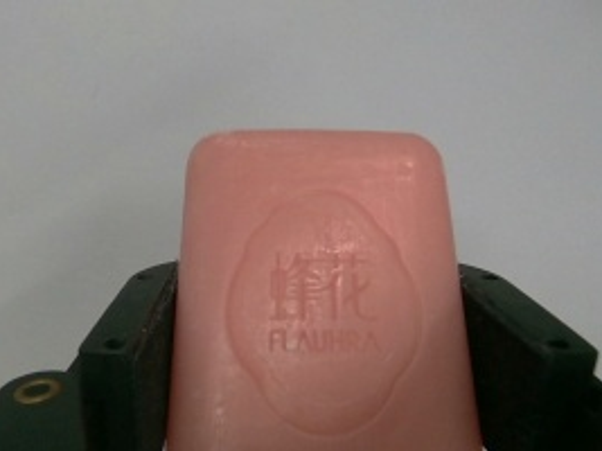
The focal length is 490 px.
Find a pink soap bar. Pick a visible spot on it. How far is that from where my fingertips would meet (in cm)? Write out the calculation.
Where the fingertips would meet: at (303, 298), depth ≈ 11.2 cm
Pink soap bar: at (323, 445), depth ≈ 7.0 cm
Ahead = object depth - fingertip depth = 7.0 - 11.2 = -4.2 cm
Right of the fingertips ≈ -0.1 cm
Down from the fingertips ≈ 1.8 cm
Straight-line distance = sqrt(ahead^2 + right^2 + down^2) = sqrt((-4.2)^2 + (-0.1)^2 + 1.8^2) = 4.6 cm
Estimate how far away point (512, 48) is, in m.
0.217
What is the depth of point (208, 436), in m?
0.071
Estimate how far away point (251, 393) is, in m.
0.072
